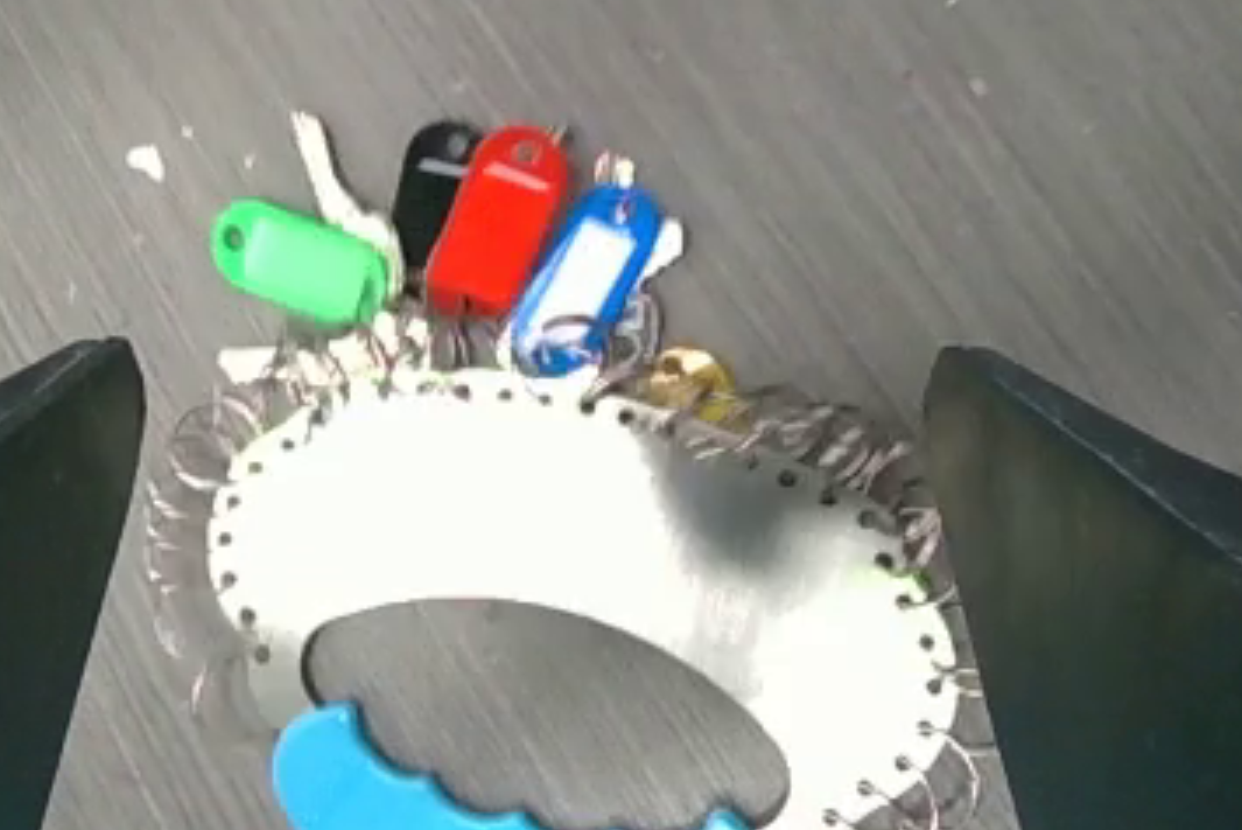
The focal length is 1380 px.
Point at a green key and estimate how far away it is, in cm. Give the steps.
Position in the image: (281, 257)
Endpoints: (213, 225), (382, 301)
Span in pixels = √((382 - 213)² + (301 - 225)²) = 185 px
Actual span ≈ 4.7 cm
Distance from the camera = focal length × actual span / span in pixels = 1380 × 4.7 / 185 = 35.1 cm
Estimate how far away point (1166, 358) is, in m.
0.307
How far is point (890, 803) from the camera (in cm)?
30.2
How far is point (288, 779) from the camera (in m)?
0.318
